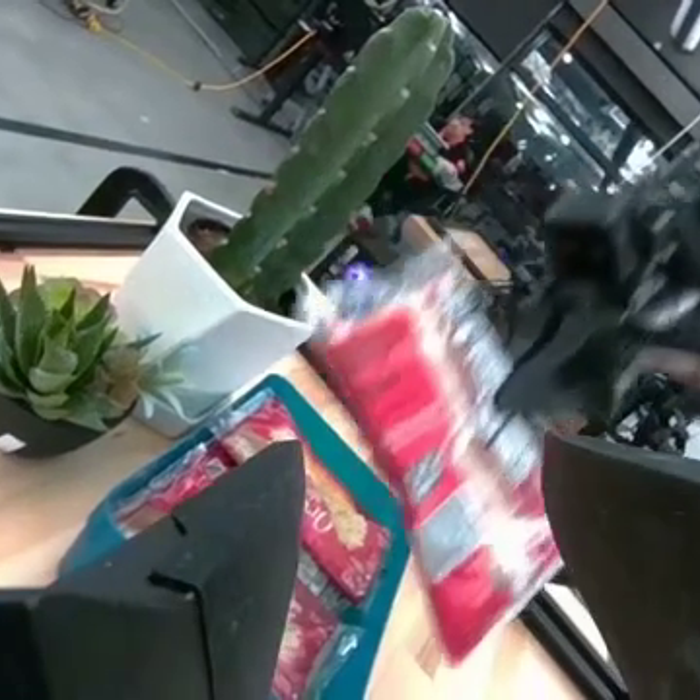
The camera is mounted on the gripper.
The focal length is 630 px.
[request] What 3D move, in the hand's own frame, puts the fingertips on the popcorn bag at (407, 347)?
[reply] Right: 8 millimetres, down: 34 millimetres, forward: 160 millimetres
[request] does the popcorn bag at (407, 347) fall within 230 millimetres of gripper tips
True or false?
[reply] True
